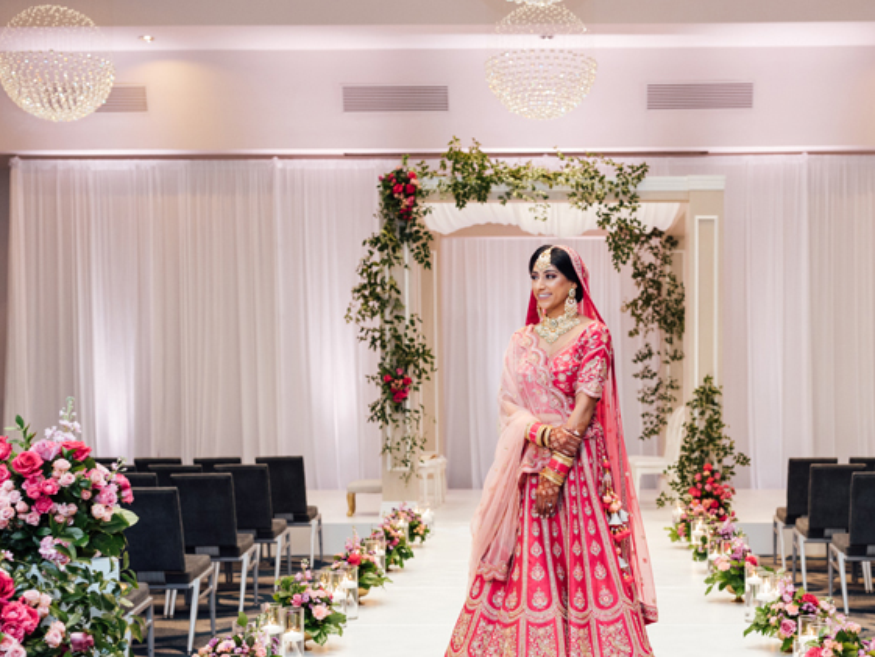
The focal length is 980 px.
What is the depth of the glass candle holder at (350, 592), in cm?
485.5
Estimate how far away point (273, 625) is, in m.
3.820
